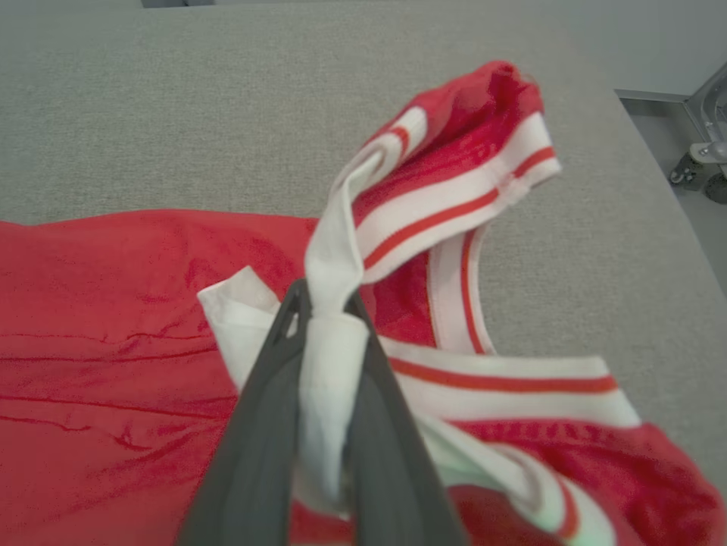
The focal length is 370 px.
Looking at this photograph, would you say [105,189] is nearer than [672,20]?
Yes

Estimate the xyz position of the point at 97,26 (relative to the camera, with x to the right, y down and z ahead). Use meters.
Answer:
(-0.224, -0.209, 0.279)

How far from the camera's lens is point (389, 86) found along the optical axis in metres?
0.272

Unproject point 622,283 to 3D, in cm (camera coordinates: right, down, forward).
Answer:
(15.3, 0.6, 23.2)

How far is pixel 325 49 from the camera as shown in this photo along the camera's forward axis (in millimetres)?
285

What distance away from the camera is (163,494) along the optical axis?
14.2 cm

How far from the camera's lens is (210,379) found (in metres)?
0.161

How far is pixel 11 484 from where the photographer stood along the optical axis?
13.3 centimetres

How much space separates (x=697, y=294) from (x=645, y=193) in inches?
2.94

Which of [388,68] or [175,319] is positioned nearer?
[175,319]

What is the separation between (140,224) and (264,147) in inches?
3.59

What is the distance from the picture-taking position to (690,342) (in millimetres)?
223

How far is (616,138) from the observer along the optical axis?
28.9 cm

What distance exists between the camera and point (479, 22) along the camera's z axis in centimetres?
33.3

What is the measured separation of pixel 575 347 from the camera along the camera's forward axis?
8.24 inches

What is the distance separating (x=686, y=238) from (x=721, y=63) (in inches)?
28.73

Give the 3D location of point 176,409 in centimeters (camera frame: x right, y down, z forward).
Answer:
(-8.2, 6.0, 15.5)

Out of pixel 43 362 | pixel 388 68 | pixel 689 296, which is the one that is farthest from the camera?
pixel 388 68

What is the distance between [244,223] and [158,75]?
0.155m

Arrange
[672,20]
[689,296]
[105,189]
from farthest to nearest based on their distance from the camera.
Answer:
[672,20], [689,296], [105,189]

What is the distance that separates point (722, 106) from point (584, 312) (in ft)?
2.791

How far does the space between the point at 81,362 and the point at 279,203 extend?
0.424 ft

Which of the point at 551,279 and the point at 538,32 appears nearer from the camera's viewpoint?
the point at 551,279
